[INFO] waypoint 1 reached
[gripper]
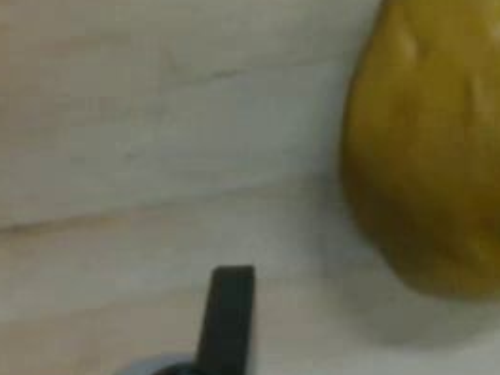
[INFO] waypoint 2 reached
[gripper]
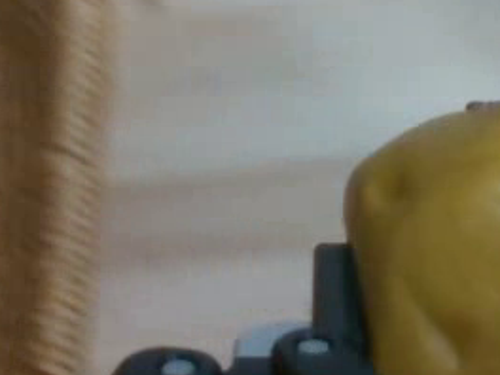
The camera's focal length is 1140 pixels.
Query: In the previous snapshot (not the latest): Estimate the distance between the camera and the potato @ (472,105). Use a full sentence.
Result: The distance between the camera and the potato @ (472,105) comes out to 25.2 cm.
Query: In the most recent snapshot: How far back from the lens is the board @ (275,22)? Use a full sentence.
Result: From the lens, the board @ (275,22) is about 31.9 cm away.
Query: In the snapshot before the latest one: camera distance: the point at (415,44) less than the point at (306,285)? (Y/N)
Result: Y
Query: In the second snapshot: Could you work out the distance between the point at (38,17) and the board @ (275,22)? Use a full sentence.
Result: The board @ (275,22) lies at a distance from the point at (38,17) of about 6.5 cm.
